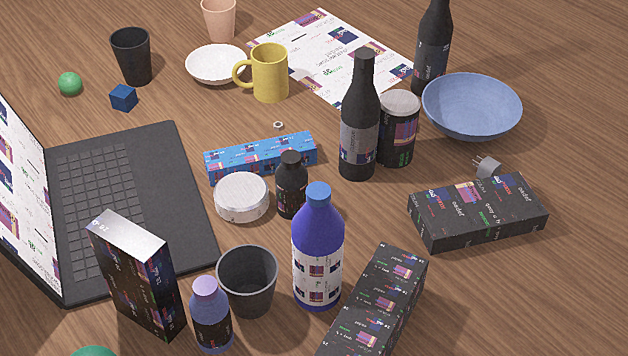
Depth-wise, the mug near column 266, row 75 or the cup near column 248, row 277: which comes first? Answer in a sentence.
The cup is closer.
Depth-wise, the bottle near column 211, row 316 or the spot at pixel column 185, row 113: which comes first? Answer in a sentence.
The bottle near column 211, row 316 is closer.
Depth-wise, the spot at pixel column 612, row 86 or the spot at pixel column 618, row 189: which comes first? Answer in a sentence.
The spot at pixel column 618, row 189 is closer.
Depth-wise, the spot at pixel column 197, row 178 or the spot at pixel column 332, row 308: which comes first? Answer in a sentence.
The spot at pixel column 332, row 308 is closer.
